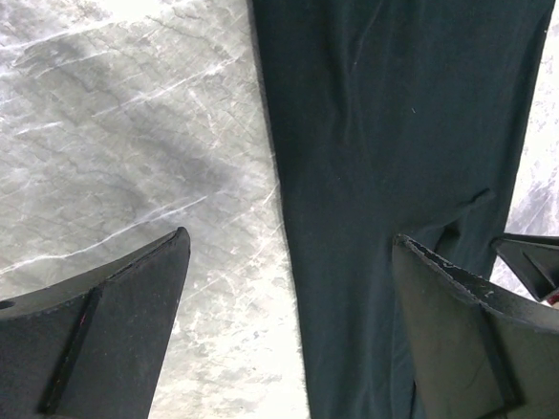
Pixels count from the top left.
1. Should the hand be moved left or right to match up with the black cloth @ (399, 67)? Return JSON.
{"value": "right"}
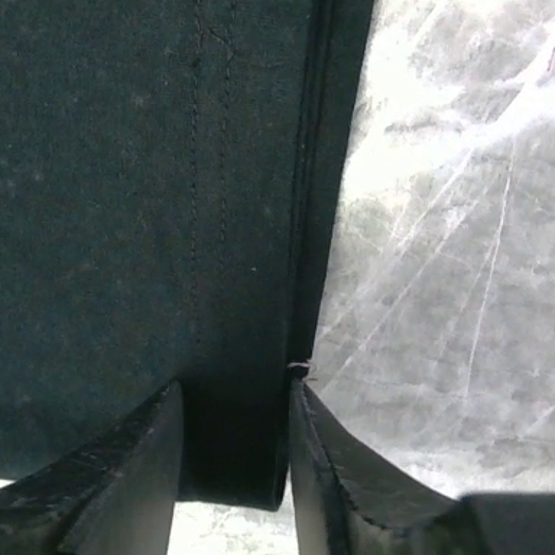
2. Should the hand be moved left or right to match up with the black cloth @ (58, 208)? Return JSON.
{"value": "left"}
